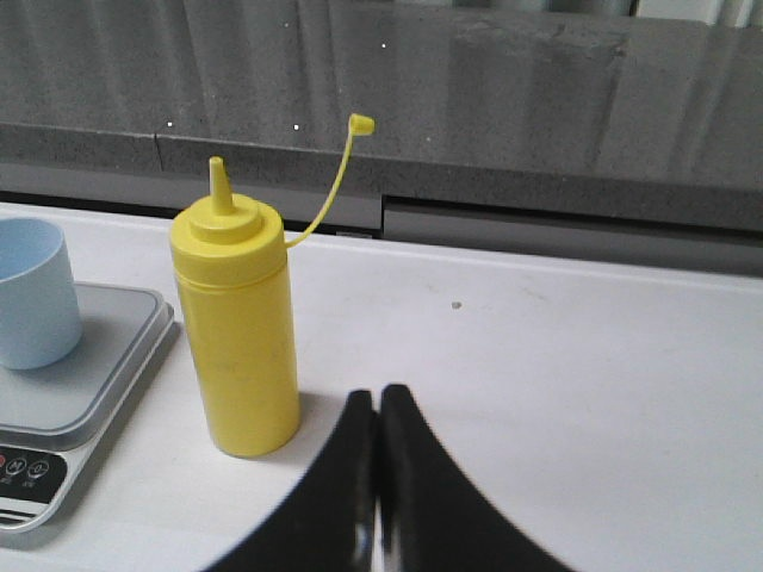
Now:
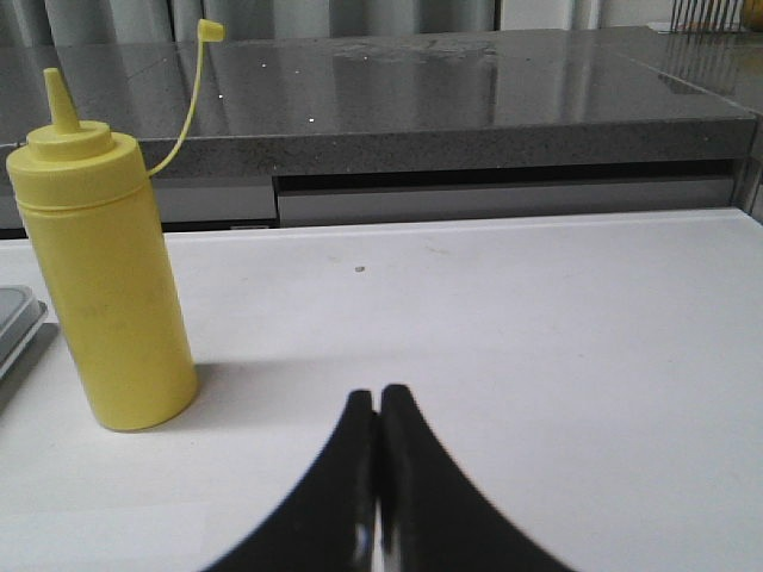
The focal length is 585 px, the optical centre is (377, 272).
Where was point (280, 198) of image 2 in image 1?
[387, 212]
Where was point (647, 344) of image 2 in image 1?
[737, 450]
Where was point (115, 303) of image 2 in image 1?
[244, 362]
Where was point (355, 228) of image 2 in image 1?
[456, 251]
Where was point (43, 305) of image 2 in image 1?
[170, 307]
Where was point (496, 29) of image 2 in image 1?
[632, 13]
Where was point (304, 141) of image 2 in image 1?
[419, 166]
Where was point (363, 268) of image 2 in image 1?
[459, 305]
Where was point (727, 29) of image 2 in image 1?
out of view
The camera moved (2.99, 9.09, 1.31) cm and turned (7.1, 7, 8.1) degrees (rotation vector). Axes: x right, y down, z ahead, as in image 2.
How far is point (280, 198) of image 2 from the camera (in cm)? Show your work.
Same point in image 1: (387, 212)
Lens distortion: small
Without the rotation = (387, 212) rotated by (-7.1, -7, -8.1) degrees = (312, 289)
Parallax in y = 289 - 198 = 91 px
Pixels from centre = 289 - 272 = 17 px
Depth = (focal length * move down - pixels from centre * move ahead) / parallax = (585 * 9.09 - 17 * 1.31) / 91 = (5317.65 - 22.27) / 91 = 5295.38 / 91 = 58.2 cm
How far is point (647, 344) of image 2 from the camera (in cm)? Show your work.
Same point in image 1: (737, 450)
Lens distortion: small
Without the rotation = (737, 450) rotated by (-7.1, -7, -8.1) degrees = (682, 470)
Parallax in y = 470 - 344 = 126 px
Pixels from centre = 470 - 272 = 198 px
Depth = (focal length * move down - pixels from centre * move ahead) / parallax = (585 * 9.09 - 198 * 1.31) / 126 = (5317.65 - 259.38) / 126 = 5058.27 / 126 = 40.1 cm
